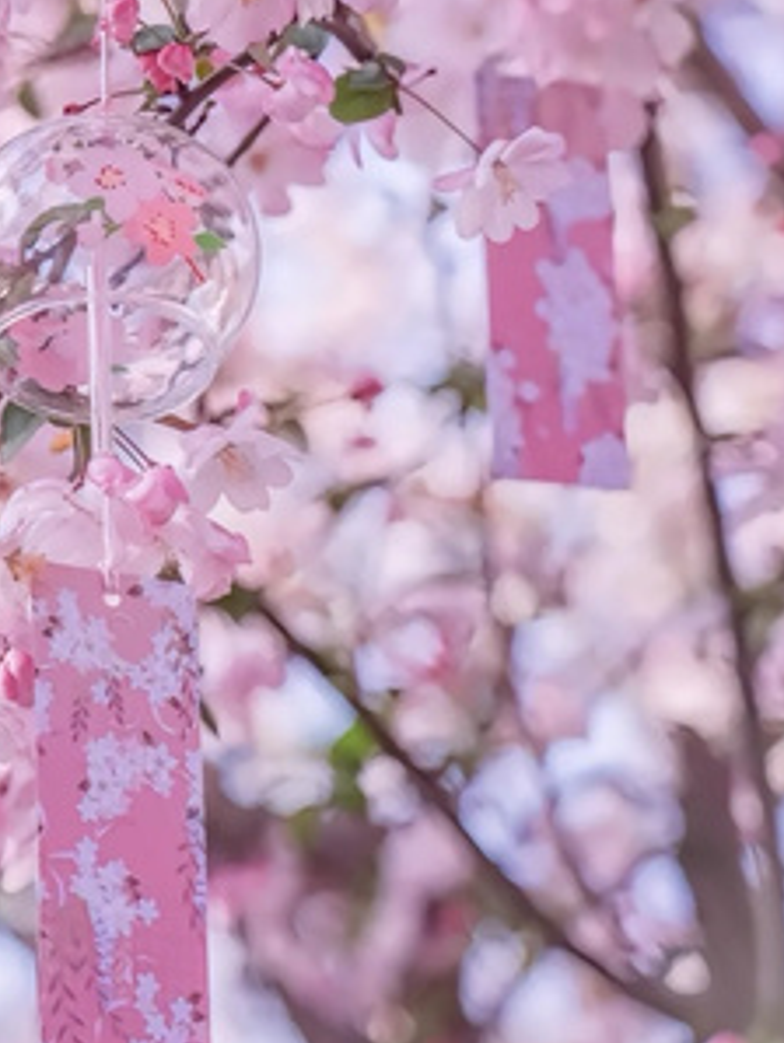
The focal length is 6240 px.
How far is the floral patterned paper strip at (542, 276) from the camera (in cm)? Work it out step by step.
Edges: (532, 79), (555, 483)
True size: about 11.5 cm
Apparent size = sqrt((555 - 532)^2 + (483 - 79)^2) = 405 px
Depth = focal length * true size / apparent size = 6240 * 11.5 / 405 = 177.2 cm
